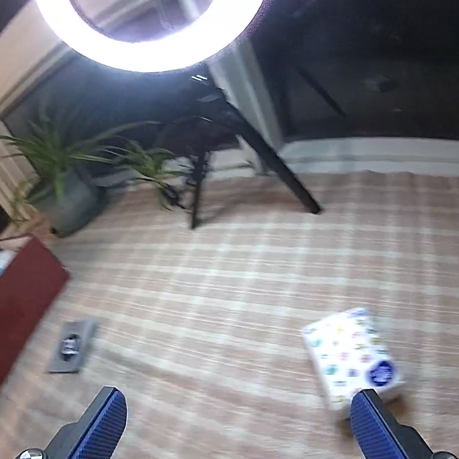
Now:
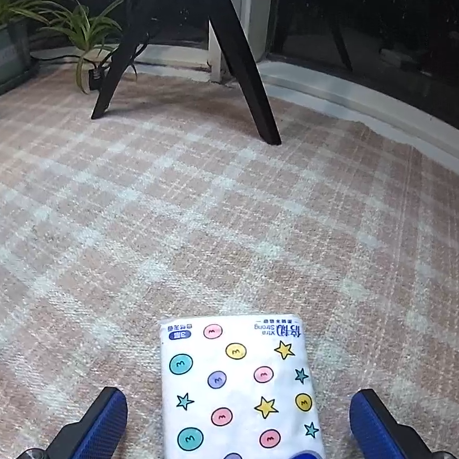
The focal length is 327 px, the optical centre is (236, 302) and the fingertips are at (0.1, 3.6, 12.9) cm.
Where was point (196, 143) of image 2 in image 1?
[272, 229]
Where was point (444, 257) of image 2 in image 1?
[442, 245]
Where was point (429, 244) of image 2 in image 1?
[430, 241]
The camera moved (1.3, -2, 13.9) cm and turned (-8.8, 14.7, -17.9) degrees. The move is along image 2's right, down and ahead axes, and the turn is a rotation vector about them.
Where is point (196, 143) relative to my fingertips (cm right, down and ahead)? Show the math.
Same point in image 1: (272, 229)
Lens distortion: too large to triangulate
Depth ≈ 22.7 cm
Right of the camera ≈ -3.1 cm
Down from the camera ≈ -12.2 cm
Offset = (right, down, depth) - fingertips = (-3.1, -12.2, 22.7) - (0.1, 3.6, 12.9) = (-3.2, -15.8, 9.8) cm
Between the fingers? no
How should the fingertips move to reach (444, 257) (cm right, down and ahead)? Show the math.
Same point in image 1: (442, 245)
Lens distortion: too large to triangulate
Depth ≈ 18.2 cm
Right of the camera ≈ 13.7 cm
Down from the camera ≈ -3.0 cm
Offset = (right, down, depth) - fingertips = (13.7, -3.0, 18.2) - (0.1, 3.6, 12.9) = (13.6, -6.6, 5.3) cm
Between the fingers? no
